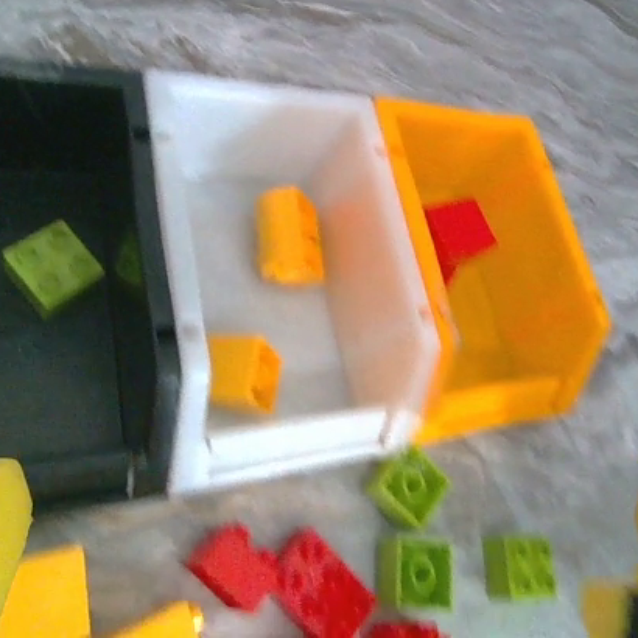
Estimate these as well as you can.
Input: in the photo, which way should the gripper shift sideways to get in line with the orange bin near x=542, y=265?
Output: Right
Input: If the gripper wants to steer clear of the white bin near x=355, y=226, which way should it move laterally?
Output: Left
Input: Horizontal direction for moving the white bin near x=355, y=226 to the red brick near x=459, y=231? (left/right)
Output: Right
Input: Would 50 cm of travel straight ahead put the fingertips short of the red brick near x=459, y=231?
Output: No
